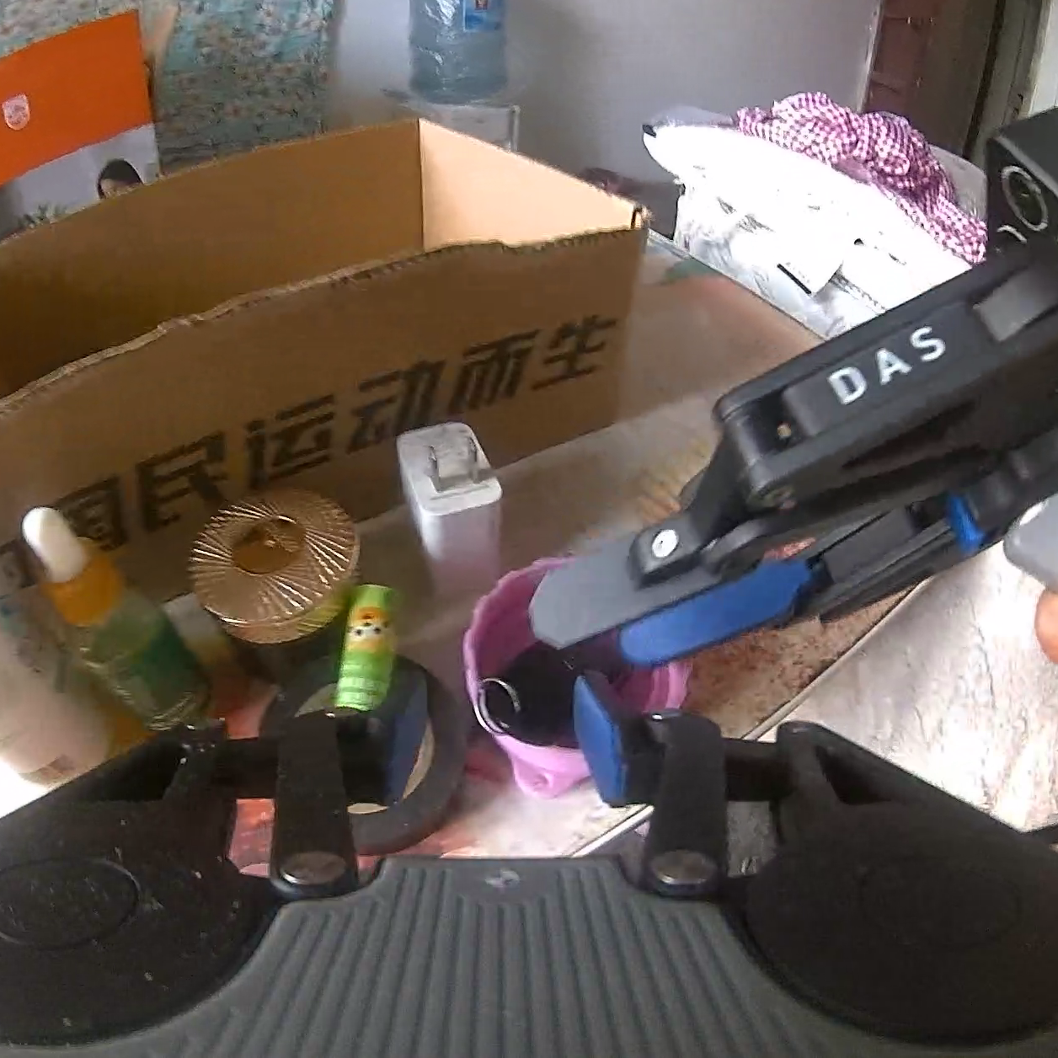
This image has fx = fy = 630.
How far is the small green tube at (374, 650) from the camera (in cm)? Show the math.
True size ≈ 1.7 cm
Edges: (342, 645), (395, 654)
Apparent size = √((395 − 342)² + (654 − 645)²) = 54 px
Distance from the camera = focal length × true size ÷ apparent size = 630 × 1.7 ÷ 54 = 19.8 cm
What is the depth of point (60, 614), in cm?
14.9
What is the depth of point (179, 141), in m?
1.260
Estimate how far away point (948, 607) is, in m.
0.252
